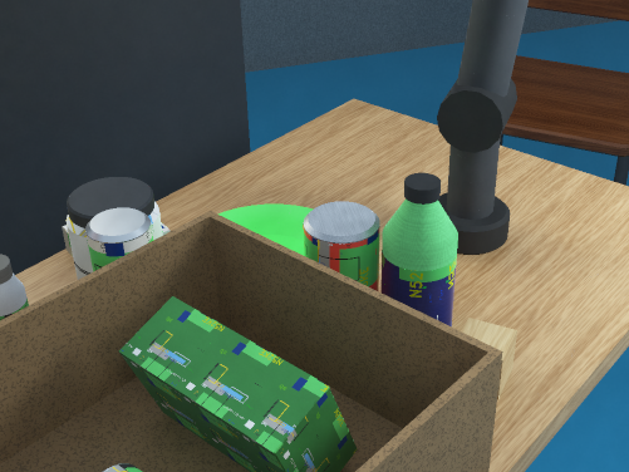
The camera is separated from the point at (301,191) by 107.7 cm.
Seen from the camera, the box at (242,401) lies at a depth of 63.7 cm.
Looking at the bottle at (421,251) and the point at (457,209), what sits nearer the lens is the bottle at (421,251).
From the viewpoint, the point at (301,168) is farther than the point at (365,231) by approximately 35.5 cm.
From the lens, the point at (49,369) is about 72.2 cm away.
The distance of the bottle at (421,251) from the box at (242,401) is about 20.4 cm.
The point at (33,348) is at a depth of 70.3 cm.
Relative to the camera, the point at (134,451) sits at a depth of 72.5 cm.
